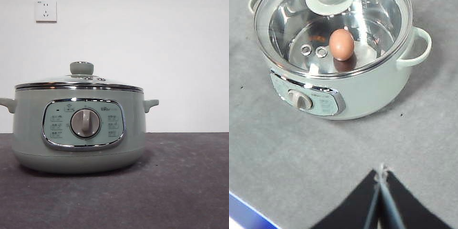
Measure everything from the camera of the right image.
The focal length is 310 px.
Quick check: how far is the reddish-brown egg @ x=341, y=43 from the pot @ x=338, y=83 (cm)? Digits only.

10.0

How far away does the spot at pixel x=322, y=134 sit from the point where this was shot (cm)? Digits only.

53.1

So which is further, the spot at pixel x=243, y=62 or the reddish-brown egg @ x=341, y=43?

spot at pixel x=243, y=62

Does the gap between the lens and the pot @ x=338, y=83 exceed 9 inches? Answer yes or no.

Yes

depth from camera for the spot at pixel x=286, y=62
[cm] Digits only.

45.8

